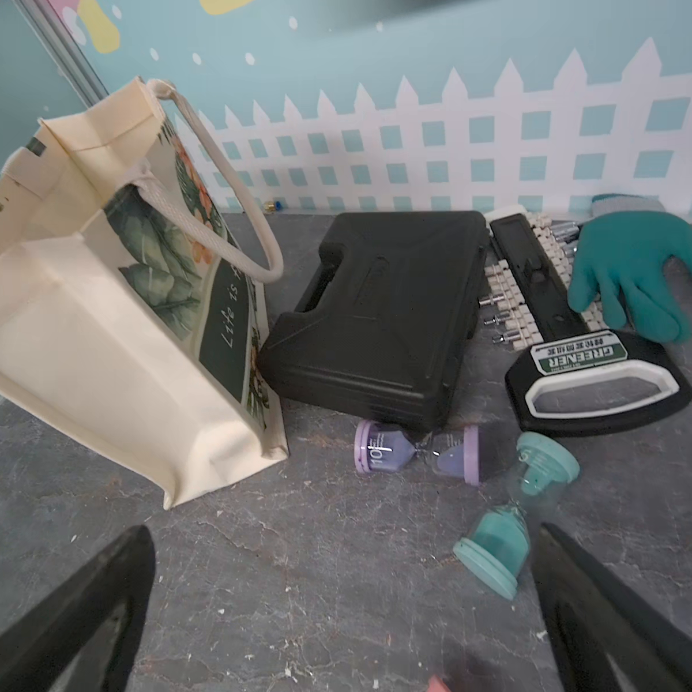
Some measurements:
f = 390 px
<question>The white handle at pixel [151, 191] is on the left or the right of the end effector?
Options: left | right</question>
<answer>left</answer>
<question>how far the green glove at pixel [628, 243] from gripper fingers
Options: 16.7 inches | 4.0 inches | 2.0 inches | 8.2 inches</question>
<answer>16.7 inches</answer>
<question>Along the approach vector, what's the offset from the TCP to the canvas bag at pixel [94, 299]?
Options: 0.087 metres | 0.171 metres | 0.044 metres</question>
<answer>0.171 metres</answer>
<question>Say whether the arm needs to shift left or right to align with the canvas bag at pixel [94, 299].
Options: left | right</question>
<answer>left</answer>
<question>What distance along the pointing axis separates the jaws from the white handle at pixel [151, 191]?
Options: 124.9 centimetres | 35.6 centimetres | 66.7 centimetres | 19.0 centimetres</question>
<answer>19.0 centimetres</answer>
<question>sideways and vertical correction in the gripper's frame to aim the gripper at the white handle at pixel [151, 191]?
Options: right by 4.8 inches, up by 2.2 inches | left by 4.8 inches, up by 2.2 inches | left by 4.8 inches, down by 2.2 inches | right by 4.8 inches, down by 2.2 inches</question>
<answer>left by 4.8 inches, up by 2.2 inches</answer>
